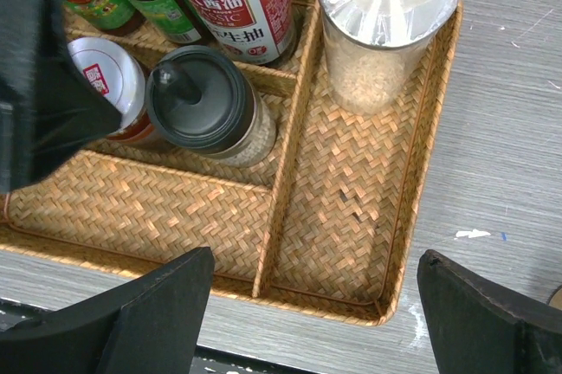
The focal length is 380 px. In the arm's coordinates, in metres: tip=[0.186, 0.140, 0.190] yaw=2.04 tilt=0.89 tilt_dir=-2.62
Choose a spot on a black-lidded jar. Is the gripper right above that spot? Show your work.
Black-lidded jar: at (208, 108)
Where the gripper would land: (327, 235)
Error right in the picture ≈ -0.066 m
Error up in the picture ≈ 0.080 m
Picture right, in the arm's axes = (cos(yaw), sin(yaw)) = (cos(2.04), sin(2.04)) = (-0.452, 0.892)
Picture up, in the arm's axes = (-sin(yaw), cos(yaw)) = (-0.892, -0.452)
Move = error right × picture right + error up × picture up = -0.066 × (-0.452, 0.892) + 0.080 × (-0.892, -0.452) = (-0.042, -0.095) m
New position = tip + move = (0.186, 0.140) + (-0.042, -0.095) = (0.144, 0.045) m
Length of the move = √((-0.042)² + (-0.095)²) = 0.104 m
Lined up (within 0.02 m)? 0.104 ≥ 0.02, so no
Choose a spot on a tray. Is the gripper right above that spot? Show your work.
Tray: at (301, 220)
Where the gripper would land: (327, 235)
Error right in the picture ≈ -0.022 m
Error up in the picture ≈ 0.014 m
Picture right, in the arm's axes = (cos(yaw), sin(yaw)) = (cos(2.04), sin(2.04)) = (-0.452, 0.892)
Picture up, in the arm's axes = (-sin(yaw), cos(yaw)) = (-0.892, -0.452)
Move = error right × picture right + error up × picture up = -0.022 × (-0.452, 0.892) + 0.014 × (-0.892, -0.452) = (-0.003, -0.026) m
New position = tip + move = (0.186, 0.140) + (-0.003, -0.026) = (0.183, 0.114) m
Length of the move = √((-0.003)² + (-0.026)²) = 0.026 m
Lined up (within 0.02 m)? 0.026 ≥ 0.02, so no
